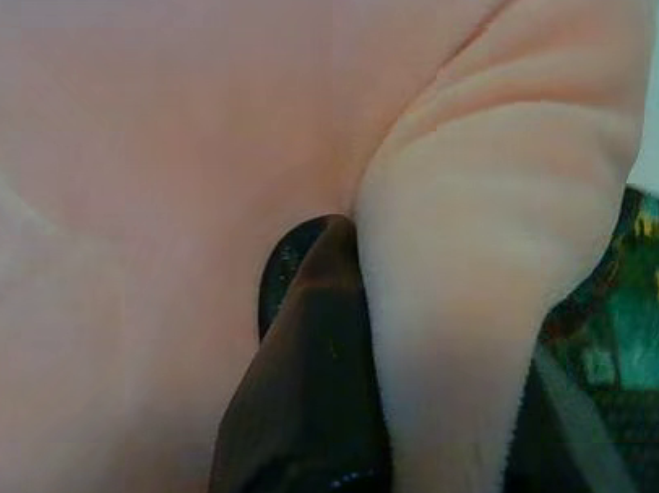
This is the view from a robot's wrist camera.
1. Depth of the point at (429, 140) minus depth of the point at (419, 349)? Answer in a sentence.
Compared with the point at (419, 349), the point at (429, 140) is farther from the lens by 2.2 cm.
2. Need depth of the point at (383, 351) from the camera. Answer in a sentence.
The point at (383, 351) sits 6.3 cm from the camera.
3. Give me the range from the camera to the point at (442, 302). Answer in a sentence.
The depth of the point at (442, 302) is 6.5 cm.
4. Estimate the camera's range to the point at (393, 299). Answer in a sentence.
Looking through the camera, the point at (393, 299) is about 6.6 cm away.
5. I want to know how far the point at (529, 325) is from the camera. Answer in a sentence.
The point at (529, 325) is at a depth of 6.5 cm.
